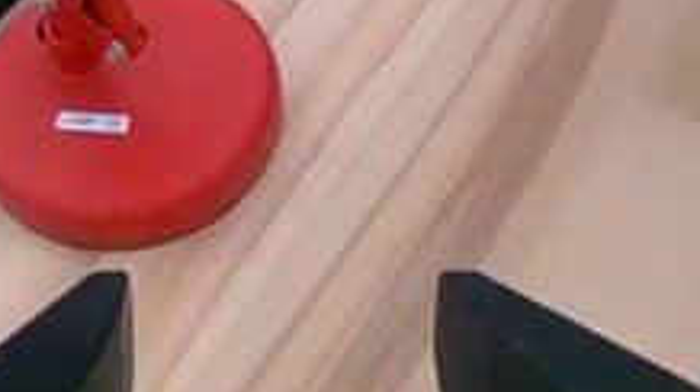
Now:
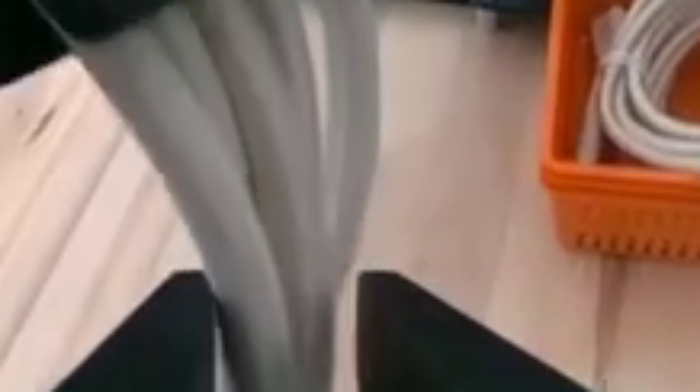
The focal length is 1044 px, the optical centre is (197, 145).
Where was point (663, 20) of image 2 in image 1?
out of view
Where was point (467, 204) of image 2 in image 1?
out of view
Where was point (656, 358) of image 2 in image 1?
out of view
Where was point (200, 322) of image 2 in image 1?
on the gripper
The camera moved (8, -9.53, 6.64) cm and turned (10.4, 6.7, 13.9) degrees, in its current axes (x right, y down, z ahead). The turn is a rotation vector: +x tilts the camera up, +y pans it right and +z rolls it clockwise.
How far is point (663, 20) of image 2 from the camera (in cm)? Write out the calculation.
Match in image 1: out of view, so can't triangulate
Estimated depth ~ 47.1 cm
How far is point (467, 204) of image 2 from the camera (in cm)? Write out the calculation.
Match in image 1: out of view, so can't triangulate
Estimated depth ~ 50.4 cm
